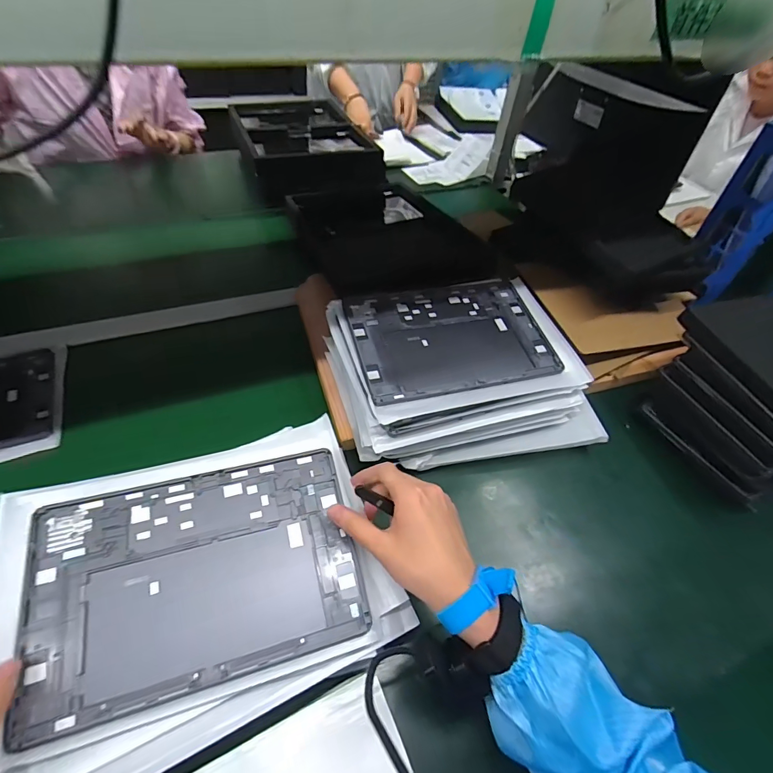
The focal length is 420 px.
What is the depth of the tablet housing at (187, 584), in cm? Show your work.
Endpoints: (18, 632), (356, 551)
True span ~ 29.4 cm
Apparent span = sqrt((356 - 18)**2 + (632 - 551)**2) = 348 px
Depth = focal length * true span / apparent span = 420 * 29.4 / 348 = 35.5 cm
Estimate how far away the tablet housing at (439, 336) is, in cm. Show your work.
Endpoints: (357, 354), (537, 323)
True span ~ 23.8 cm
Apparent span = sqrt((537 - 357)**2 + (354 - 323)**2) = 183 px
Depth = focal length * true span / apparent span = 420 * 23.8 / 183 = 54.6 cm
